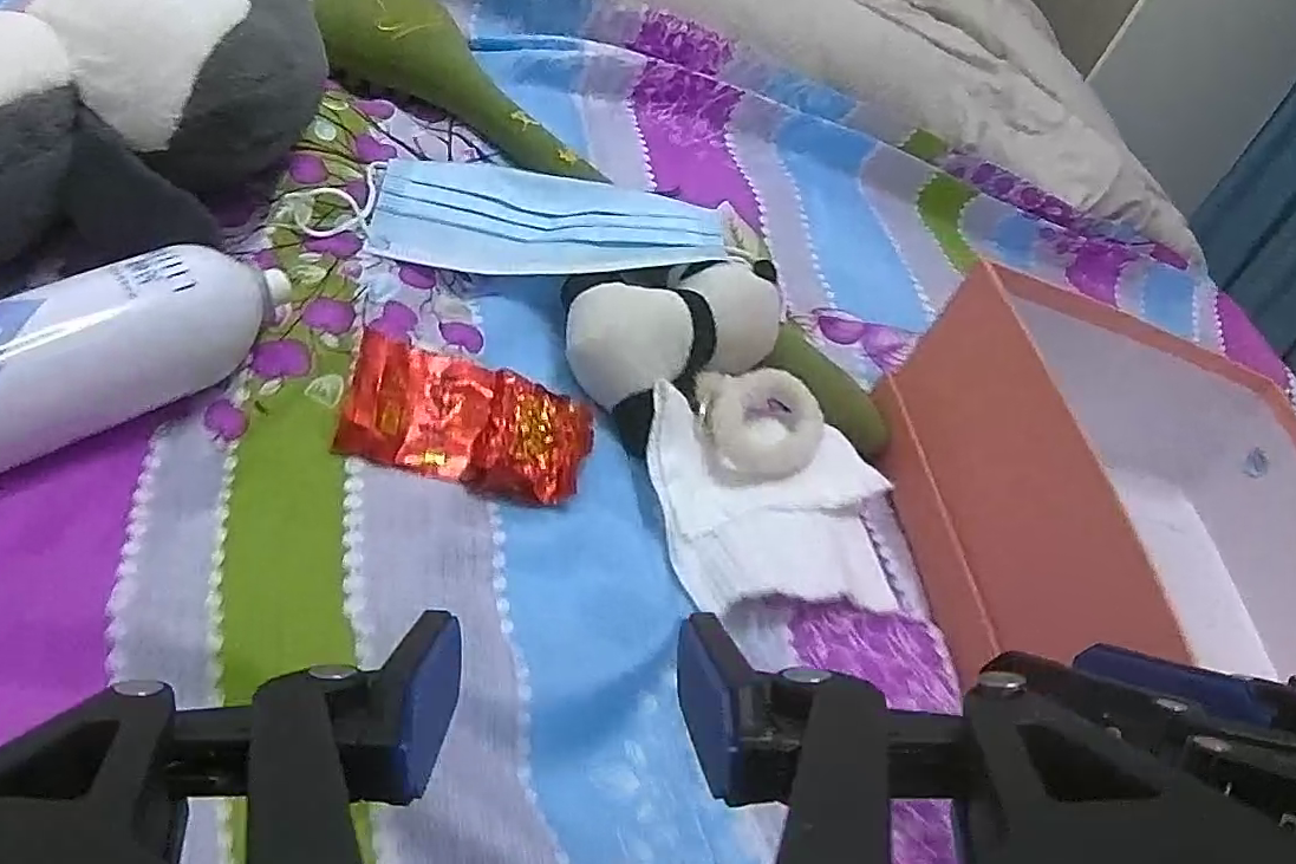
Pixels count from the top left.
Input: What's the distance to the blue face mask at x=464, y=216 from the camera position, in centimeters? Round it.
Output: about 44 centimeters
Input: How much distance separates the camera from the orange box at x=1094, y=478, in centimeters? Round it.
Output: about 32 centimeters
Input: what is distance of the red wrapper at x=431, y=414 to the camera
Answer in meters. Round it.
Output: about 0.36 meters
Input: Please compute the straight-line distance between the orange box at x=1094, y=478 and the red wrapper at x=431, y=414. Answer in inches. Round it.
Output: about 11 inches
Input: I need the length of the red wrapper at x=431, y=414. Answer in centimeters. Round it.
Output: about 10 centimeters
